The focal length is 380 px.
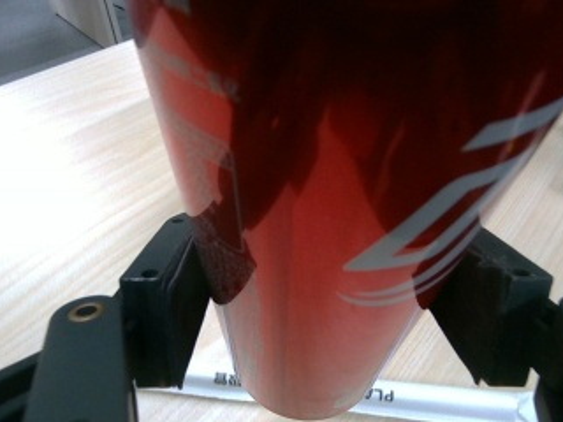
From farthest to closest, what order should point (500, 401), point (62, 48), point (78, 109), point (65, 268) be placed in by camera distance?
1. point (62, 48)
2. point (78, 109)
3. point (65, 268)
4. point (500, 401)

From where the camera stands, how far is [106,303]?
0.068m

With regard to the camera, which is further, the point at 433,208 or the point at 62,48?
the point at 62,48

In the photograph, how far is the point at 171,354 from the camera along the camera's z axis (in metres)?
0.073

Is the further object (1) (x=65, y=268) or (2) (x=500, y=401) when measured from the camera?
(1) (x=65, y=268)

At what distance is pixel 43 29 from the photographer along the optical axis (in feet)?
5.906

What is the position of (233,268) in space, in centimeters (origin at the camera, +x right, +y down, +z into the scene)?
(-0.8, 1.0, 6.6)

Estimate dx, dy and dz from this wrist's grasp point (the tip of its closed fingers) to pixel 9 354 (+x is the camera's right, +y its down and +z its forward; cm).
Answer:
(-17.0, 7.6, 11.0)

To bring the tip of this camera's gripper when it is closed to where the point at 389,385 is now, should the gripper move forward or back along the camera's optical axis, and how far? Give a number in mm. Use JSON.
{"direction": "forward", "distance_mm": 99}

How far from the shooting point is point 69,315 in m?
0.065

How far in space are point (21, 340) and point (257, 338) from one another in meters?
0.217

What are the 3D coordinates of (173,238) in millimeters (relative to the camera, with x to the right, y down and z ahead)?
(-25, 6, 87)

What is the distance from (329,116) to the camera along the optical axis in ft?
0.131

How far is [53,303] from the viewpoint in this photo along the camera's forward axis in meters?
0.244

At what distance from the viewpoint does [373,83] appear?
37 millimetres

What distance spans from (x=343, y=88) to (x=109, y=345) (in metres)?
0.050

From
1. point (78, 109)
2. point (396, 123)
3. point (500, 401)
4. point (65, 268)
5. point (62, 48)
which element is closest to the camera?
point (396, 123)

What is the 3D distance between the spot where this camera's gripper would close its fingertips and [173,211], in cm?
20.7

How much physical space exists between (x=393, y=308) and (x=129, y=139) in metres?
0.331

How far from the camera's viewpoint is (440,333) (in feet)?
0.806

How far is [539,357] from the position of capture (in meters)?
0.069

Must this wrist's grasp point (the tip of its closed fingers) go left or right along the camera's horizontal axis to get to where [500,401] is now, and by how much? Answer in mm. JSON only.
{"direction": "right", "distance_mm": 112}

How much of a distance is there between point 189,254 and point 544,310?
0.071 meters

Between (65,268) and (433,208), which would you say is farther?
(65,268)

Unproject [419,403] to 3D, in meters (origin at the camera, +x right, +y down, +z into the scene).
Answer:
(0.076, 0.107, 0.209)

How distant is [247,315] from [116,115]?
350mm

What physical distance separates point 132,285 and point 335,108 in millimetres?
51
